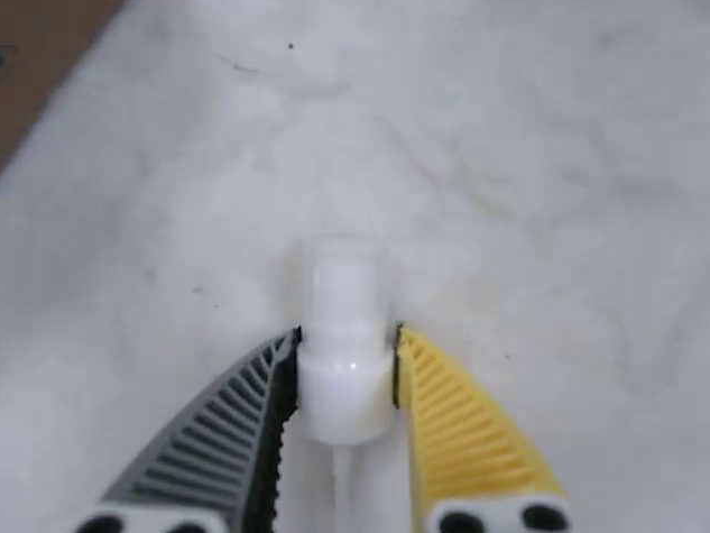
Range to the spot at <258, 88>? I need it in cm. 14.6
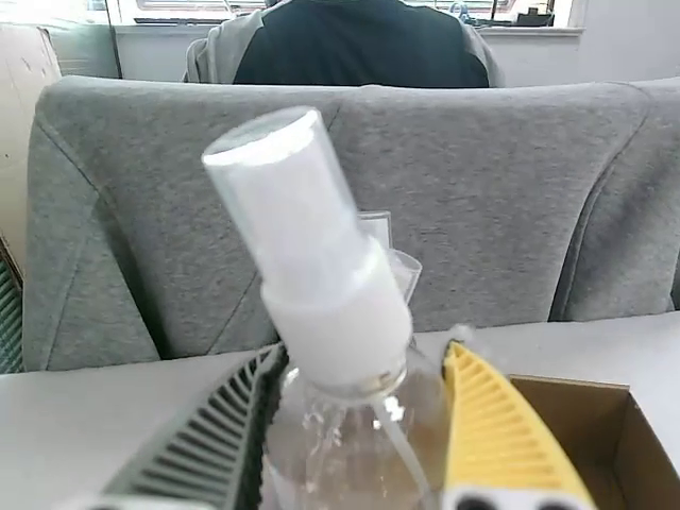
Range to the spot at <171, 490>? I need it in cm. 7.9
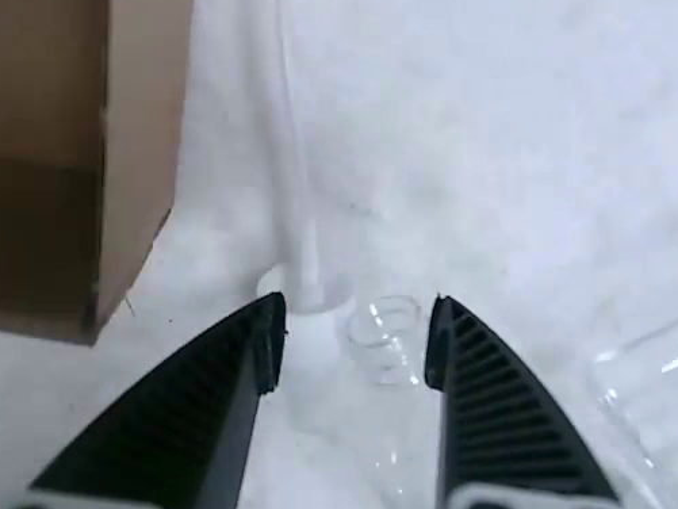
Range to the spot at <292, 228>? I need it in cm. 14.6
